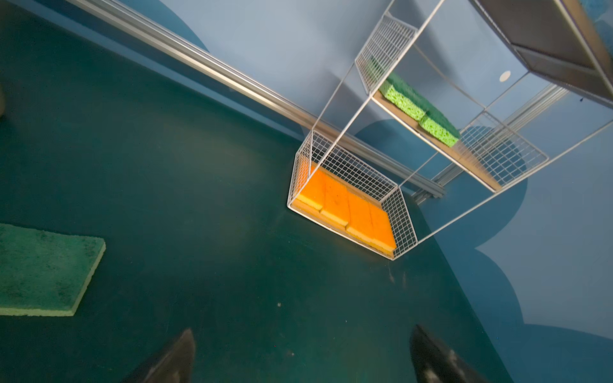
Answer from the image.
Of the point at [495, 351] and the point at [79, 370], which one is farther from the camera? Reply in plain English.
Farther: the point at [495, 351]

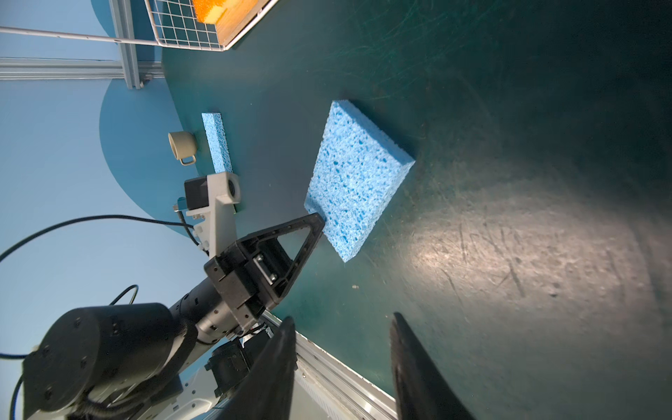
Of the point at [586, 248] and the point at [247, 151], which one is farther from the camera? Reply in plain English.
Farther: the point at [247, 151]

